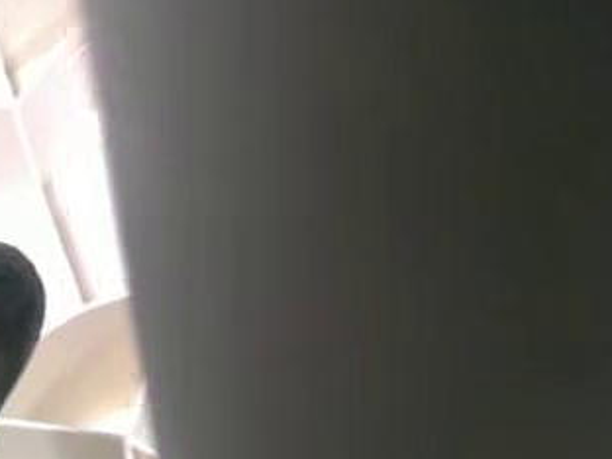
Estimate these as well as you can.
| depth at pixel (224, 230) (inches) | 2.2 |
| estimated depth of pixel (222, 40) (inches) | 1.9 |
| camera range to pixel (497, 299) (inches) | 2.2 |
